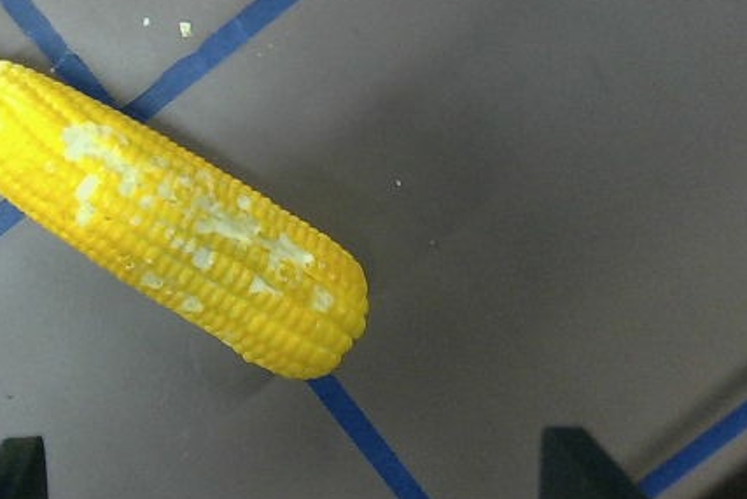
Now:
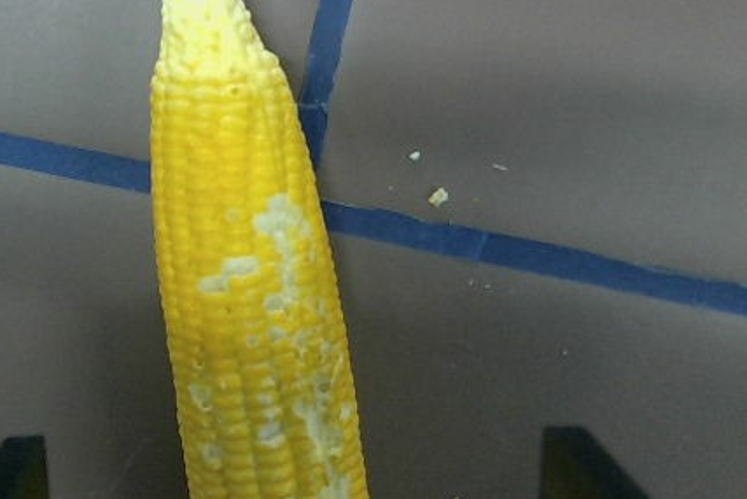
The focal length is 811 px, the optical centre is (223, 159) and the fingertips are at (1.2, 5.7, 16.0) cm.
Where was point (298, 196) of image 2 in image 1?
[82, 117]
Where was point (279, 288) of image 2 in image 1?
[120, 177]
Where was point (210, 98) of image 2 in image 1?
out of view
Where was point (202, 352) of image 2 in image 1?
[123, 257]
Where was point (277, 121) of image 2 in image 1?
[24, 91]
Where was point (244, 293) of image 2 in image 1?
[103, 200]
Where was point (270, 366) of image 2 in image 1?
[162, 222]
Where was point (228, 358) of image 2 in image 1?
[137, 243]
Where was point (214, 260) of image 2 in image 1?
[70, 201]
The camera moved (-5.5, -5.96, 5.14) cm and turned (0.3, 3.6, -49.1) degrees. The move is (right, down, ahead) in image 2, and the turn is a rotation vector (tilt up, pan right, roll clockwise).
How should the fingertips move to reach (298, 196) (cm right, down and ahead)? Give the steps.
Match in image 1: (82, 117)
Lens distortion: small
With the camera's turn undone = (82, 117) rotated by (-0.3, -3.6, 49.1) degrees = (115, 7)
Shift in y = 7 - 196 = -189 px
Pixels from centre = 7 - 159 = -152 px
Depth = (focal length × move down - pixels from centre × move ahead) / shift = (811 × (-5.96) - (-152) × 5.14) / (-189) = (-4833.56 - (-781.28)) / (-189) = -4052.28 / (-189) = 21.4 cm
Right of the camera = (x - centre x) × depth / focal length = (298 - 223) × 21.4 / 811 = 2.0 cm
Down from the camera = (y - centre y) × depth / focal length = (196 - 159) × 21.4 / 811 = 1.0 cm
Offset = (right, down, depth) - fingertips = (2.0, 1.0, 21.4) - (1.2, 5.7, 16.0) = (0.8, -4.7, 5.4) cm
Between the fingers? no
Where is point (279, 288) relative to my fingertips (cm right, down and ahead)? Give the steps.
Match in image 1: (120, 177)
Lens distortion: small
With the camera's turn undone = (120, 177) rotated by (-0.3, -3.6, 49.1) degrees = (94, 75)
Shift in y = 75 - 288 = -213 px
Pixels from centre = 75 - 159 = -84 px
Depth = (focal length × move down - pixels from centre × move ahead) / shift = (811 × (-5.96) - (-84) × 5.14) / (-213) = (-4833.56 - (-431.76)) / (-213) = -4401.8 / (-213) = 20.7 cm
Right of the camera = (x - centre x) × depth / focal length = (279 - 223) × 20.7 / 811 = 1.4 cm
Down from the camera = (y - centre y) × depth / focal length = (288 - 159) × 20.7 / 811 = 3.3 cm
Offset = (right, down, depth) - fingertips = (1.4, 3.3, 20.7) - (1.2, 5.7, 16.0) = (0.2, -2.4, 4.7) cm
Between the fingers? no
